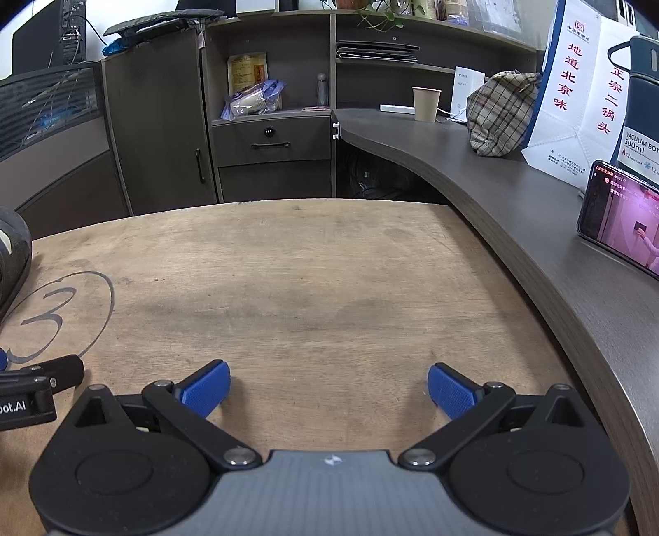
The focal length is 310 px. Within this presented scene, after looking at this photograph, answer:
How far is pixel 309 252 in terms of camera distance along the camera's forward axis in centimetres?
24.9

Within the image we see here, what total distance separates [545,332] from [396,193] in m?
0.962

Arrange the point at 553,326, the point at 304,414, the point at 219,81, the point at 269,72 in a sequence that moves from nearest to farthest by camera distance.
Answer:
the point at 304,414 → the point at 553,326 → the point at 219,81 → the point at 269,72

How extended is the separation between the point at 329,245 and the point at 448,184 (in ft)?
0.544

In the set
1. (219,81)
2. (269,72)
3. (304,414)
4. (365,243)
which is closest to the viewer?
(304,414)

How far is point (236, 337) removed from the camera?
17.6 centimetres

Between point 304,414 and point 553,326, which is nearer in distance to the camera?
point 304,414

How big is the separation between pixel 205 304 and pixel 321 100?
3.623 feet

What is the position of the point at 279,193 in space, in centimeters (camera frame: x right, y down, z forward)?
(-18.1, -34.2, 102.5)

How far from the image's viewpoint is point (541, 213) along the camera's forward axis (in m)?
0.246

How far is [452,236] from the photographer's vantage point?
279 mm

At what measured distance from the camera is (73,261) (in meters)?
0.254

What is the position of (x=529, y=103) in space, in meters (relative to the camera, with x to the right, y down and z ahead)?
(0.320, -0.305, 0.350)

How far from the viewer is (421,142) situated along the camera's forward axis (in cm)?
46.2

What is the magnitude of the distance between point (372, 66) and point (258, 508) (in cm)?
132.1

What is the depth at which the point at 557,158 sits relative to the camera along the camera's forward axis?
0.329 metres

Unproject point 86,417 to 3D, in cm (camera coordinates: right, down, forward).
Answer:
(-7.0, 3.6, 6.2)

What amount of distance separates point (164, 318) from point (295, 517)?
0.602 ft

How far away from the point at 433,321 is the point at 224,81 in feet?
3.824

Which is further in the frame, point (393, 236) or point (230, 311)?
point (393, 236)

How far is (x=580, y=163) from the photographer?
30.4cm

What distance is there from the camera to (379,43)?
0.688m

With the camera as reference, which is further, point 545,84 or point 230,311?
point 545,84
